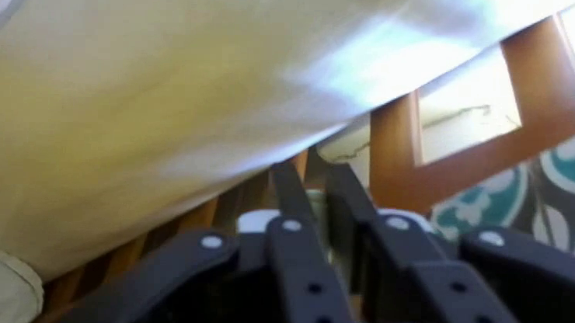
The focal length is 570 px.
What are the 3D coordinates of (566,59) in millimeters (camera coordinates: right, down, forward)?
(152, -57, 336)

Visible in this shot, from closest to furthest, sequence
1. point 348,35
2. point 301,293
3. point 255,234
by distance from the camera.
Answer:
point 301,293 → point 255,234 → point 348,35

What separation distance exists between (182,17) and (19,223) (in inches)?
11.79

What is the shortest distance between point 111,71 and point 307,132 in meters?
0.149

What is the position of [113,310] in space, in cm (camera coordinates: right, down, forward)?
(-3.0, 2.6, 9.8)

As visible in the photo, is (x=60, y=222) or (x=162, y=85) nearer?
(x=162, y=85)

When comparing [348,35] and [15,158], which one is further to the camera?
[15,158]

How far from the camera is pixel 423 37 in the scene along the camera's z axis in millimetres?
360

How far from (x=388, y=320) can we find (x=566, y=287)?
3.2cm

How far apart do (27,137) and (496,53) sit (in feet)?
1.139

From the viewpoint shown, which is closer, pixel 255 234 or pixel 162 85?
pixel 255 234

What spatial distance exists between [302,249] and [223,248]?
0.053 feet

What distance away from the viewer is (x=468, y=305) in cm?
9.9

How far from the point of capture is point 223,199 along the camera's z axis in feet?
1.639

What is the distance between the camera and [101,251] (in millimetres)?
558

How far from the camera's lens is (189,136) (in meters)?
0.426

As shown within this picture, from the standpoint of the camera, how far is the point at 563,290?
0.114 m

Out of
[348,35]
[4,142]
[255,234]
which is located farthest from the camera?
[4,142]

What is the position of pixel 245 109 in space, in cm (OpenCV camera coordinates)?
(-3.1, -3.7, 40.4)

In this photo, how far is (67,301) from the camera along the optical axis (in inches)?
22.46

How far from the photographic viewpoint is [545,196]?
0.224 metres

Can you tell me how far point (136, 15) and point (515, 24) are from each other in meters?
0.230

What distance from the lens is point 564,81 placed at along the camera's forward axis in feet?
1.090
